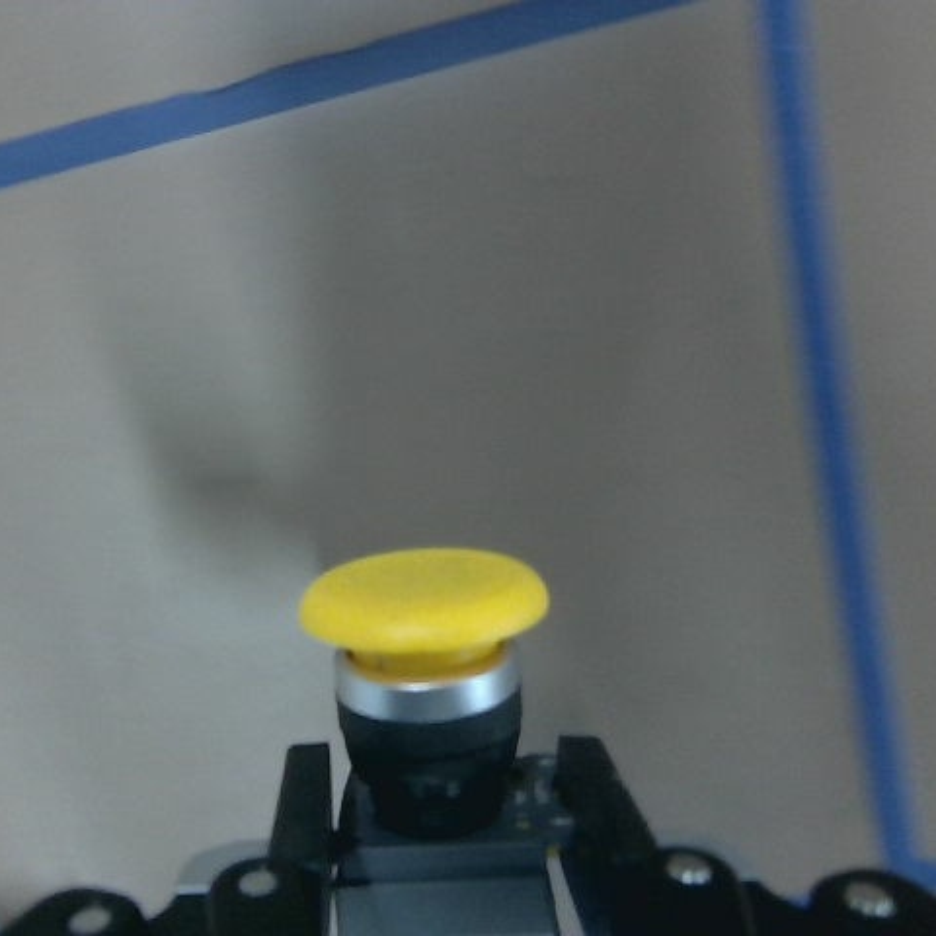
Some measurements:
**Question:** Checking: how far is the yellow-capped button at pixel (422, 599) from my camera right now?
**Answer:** About 14.4 centimeters from the camera.

